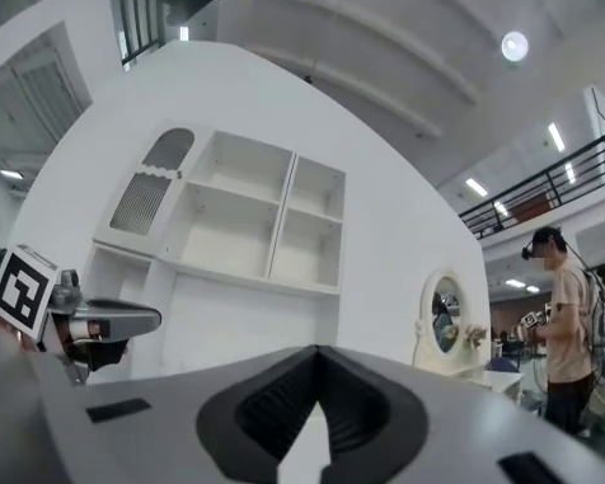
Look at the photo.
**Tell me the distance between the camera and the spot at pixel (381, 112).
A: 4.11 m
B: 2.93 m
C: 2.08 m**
A

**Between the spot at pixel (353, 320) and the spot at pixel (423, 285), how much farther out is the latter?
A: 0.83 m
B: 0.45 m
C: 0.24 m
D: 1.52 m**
C

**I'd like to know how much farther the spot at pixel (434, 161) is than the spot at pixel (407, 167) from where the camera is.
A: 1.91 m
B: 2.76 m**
B

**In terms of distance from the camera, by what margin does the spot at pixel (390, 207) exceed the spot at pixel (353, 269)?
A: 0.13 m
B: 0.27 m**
B

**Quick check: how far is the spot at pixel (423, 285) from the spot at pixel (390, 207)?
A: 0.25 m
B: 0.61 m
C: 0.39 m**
B

